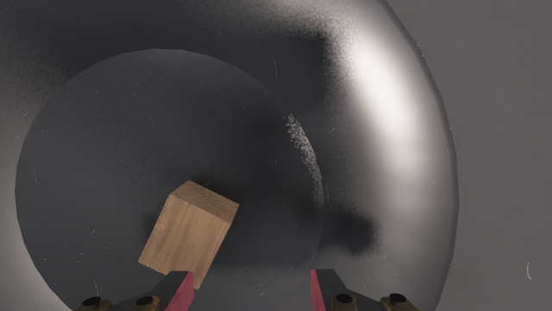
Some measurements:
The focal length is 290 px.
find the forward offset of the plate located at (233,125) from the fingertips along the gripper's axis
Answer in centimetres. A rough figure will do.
3 cm
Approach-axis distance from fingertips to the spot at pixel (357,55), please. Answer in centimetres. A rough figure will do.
2 cm
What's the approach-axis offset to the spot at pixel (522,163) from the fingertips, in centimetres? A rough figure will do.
3 cm
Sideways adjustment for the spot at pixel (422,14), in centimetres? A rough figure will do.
7 cm right
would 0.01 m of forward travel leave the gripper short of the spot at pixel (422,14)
yes
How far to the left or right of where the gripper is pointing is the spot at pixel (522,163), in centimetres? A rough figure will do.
12 cm right
